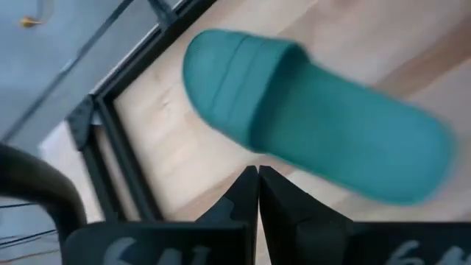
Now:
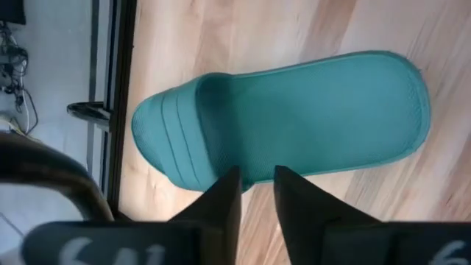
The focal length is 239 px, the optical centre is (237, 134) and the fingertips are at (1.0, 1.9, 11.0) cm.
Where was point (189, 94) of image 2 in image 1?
[273, 53]
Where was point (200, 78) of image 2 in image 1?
[289, 44]
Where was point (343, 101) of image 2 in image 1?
[383, 137]
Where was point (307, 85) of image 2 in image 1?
[366, 108]
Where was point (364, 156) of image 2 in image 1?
[366, 184]
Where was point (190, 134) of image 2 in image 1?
[250, 88]
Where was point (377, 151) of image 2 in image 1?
[379, 186]
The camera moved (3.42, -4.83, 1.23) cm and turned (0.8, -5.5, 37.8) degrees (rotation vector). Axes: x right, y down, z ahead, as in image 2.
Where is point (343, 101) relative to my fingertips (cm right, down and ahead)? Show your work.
Match in image 1: (383, 137)
Lens distortion: small
Corrected for the turn = (383, 137) rotated by (-0.8, 5.5, -37.8) degrees = (384, 37)
Shift in y = 37 - 101 = -64 px
Pixels from centre = 37 - 134 = -97 px
Depth = (focal length * move down - pixels from centre * move ahead) / shift = (239 * (-4.83) - (-97) * 1.23) / (-64) = (-1154.37 - (-119.31)) / (-64) = -1035.06 / (-64) = 16.2 cm
Right of the camera = (x - centre x) * depth / focal length = (343 - 237) * 16.2 / 239 = 7.2 cm
Down from the camera = (y - centre y) * depth / focal length = (101 - 134) * 16.2 / 239 = -2.2 cm
From the fingertips = (right, down, depth) - fingertips = (7.2, -2.2, 16.2) - (1.0, 1.9, 11.0) = (6.2, -4.1, 5.2) cm
Between the fingers? no
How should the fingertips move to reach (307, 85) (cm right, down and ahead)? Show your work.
Match in image 1: (366, 108)
Lens distortion: small
Corrected for the turn = (366, 108) rotated by (-0.8, 5.5, -37.8) degrees = (350, 25)
Shift in y = 25 - 85 = -60 px
Pixels from centre = 25 - 134 = -109 px
Depth = (focal length * move down - pixels from centre * move ahead) / shift = (239 * (-4.83) - (-109) * 1.23) / (-60) = (-1154.37 - (-134.07)) / (-60) = -1020.3 / (-60) = 17.0 cm
Right of the camera = (x - centre x) * depth / focal length = (307 - 237) * 17.0 / 239 = 5.0 cm
Down from the camera = (y - centre y) * depth / focal length = (85 - 134) * 17.0 / 239 = -3.5 cm
From the fingertips = (right, down, depth) - fingertips = (5.0, -3.5, 17.0) - (1.0, 1.9, 11.0) = (4.0, -5.4, 6.0) cm
Between the fingers? no
